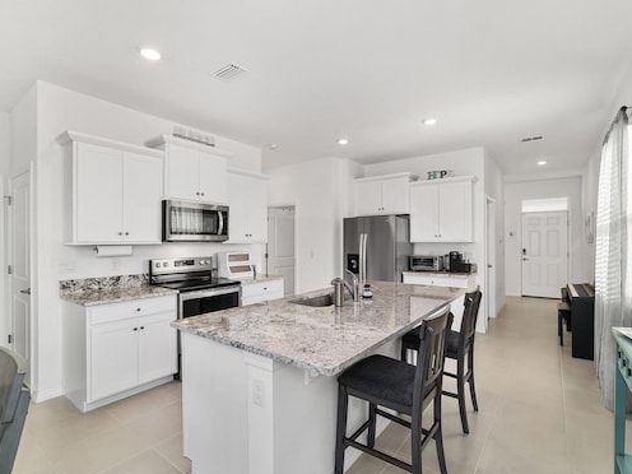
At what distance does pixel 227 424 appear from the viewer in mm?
1696

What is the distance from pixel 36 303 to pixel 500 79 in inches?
178

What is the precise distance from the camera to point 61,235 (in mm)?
3093

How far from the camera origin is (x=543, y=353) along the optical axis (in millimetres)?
4006

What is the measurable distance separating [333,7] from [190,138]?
8.01 feet

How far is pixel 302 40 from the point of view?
7.73ft

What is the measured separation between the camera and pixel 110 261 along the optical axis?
342 cm

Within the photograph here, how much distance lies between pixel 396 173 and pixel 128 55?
3954 mm

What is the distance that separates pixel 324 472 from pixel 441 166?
15.5 feet

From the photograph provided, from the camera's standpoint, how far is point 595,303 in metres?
3.46

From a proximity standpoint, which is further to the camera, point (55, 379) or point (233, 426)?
point (55, 379)

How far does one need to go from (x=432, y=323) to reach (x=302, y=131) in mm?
3316

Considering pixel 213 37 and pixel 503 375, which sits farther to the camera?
pixel 503 375

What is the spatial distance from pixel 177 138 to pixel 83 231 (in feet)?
4.31

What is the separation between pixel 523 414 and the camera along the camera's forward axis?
2626mm

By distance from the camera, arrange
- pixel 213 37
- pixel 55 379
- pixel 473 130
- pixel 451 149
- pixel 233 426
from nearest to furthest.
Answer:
pixel 233 426
pixel 213 37
pixel 55 379
pixel 473 130
pixel 451 149

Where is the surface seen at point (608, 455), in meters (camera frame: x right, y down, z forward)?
(1.89, 1.41, 2.10)

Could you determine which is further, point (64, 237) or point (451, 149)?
point (451, 149)

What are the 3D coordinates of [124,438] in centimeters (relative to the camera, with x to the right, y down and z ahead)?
(-135, 143, 238)

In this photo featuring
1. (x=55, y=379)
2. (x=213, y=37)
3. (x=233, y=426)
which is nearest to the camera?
(x=233, y=426)

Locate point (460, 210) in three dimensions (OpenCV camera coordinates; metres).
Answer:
(2.12, -0.38, 4.85)

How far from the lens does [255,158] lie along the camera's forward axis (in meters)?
4.99

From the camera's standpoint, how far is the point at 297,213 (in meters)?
6.10
